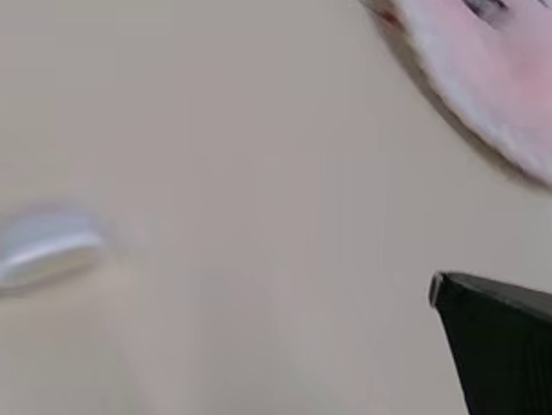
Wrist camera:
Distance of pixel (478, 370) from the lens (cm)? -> It's about 9.5 cm away.
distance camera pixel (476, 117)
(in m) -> I'd say 0.291 m.
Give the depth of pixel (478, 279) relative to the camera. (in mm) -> About 104 mm from the camera.
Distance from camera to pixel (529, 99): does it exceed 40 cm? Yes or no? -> no
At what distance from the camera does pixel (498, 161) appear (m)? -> Roughly 0.286 m from the viewpoint.
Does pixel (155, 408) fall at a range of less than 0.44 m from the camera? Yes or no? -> yes
